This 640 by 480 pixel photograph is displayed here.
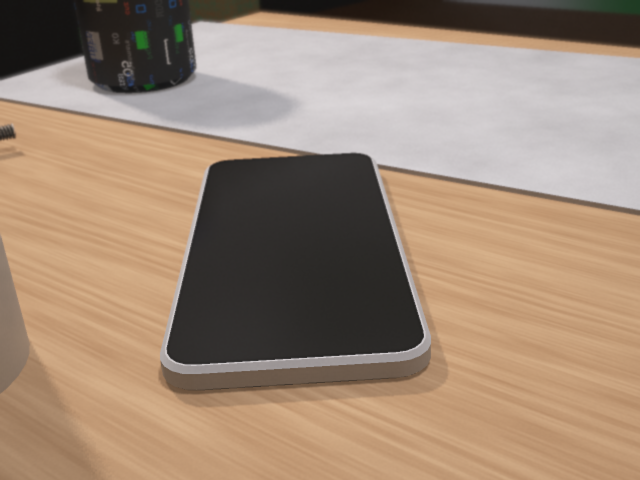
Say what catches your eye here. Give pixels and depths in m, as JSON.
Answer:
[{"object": "phone", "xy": [293, 279], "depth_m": 0.228}]

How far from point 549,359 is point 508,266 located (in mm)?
51

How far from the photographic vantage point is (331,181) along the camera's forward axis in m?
0.296

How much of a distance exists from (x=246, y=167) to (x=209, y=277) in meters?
0.092

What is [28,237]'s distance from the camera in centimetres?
28.1

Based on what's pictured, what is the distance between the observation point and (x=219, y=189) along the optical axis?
0.962 feet

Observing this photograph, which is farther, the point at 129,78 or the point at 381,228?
the point at 129,78

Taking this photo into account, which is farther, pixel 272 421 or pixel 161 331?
pixel 161 331

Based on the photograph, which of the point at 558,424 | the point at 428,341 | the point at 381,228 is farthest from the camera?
the point at 381,228

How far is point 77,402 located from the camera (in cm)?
19.3

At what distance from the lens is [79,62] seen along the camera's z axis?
1.713 feet

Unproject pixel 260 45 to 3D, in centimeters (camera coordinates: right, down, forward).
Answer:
(-4.4, -14.3, 54.6)

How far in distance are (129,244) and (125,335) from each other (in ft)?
0.198

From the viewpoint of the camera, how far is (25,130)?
1.304 feet

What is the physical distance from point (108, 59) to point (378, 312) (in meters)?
0.291

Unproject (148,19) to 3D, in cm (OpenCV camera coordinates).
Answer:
(-9.8, -12.5, 42.3)

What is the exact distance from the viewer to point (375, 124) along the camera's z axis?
37.5cm

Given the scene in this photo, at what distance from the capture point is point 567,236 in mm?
263
